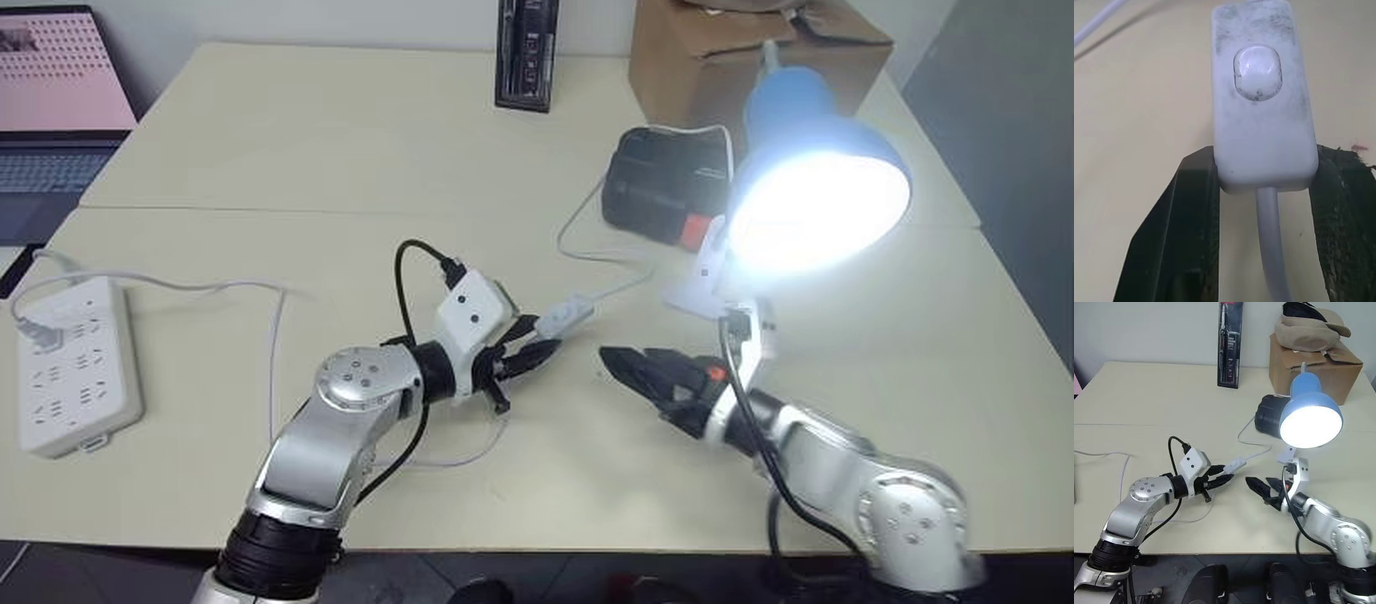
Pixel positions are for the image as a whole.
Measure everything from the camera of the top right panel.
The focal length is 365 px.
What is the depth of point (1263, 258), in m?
0.089
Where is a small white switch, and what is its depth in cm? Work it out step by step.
Pixel: (1260, 95)
Edges: (1235, 74), (1280, 71)
Size in pixels = sqrt((1280 - 1235)^2 + (74 - 71)^2) = 45 px
True size: about 1.1 cm
Depth = focal length * true size / size in pixels = 365 * 1.1 / 45 = 8.9 cm
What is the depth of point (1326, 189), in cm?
7.8
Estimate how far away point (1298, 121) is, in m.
0.083
